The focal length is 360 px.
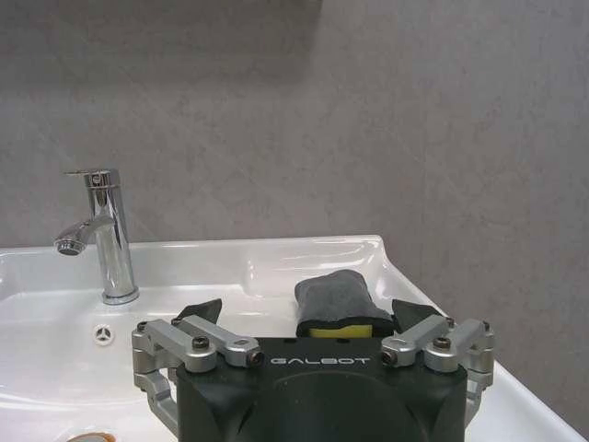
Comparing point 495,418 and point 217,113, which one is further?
point 217,113

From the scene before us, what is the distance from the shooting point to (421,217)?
1.953 feet

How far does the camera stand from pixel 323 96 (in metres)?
0.553

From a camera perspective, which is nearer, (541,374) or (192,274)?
(192,274)

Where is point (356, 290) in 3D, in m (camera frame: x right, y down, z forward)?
(0.077, 0.075, 0.406)

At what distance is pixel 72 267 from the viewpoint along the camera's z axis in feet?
1.816

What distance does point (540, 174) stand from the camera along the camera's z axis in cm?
59.1

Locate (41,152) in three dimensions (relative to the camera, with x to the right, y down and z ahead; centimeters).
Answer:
(-38.1, -11.1, 54.7)

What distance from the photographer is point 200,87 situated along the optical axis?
541mm

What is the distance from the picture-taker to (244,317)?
475 millimetres

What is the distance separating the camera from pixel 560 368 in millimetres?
655

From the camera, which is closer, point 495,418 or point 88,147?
point 495,418

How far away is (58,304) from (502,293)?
72.2cm

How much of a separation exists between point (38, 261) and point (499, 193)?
75.2cm

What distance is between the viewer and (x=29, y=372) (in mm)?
462

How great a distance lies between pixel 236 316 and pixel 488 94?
51.9 centimetres

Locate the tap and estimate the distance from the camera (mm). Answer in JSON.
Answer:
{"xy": [99, 231], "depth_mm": 481}

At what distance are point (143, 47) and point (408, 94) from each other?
0.410 metres
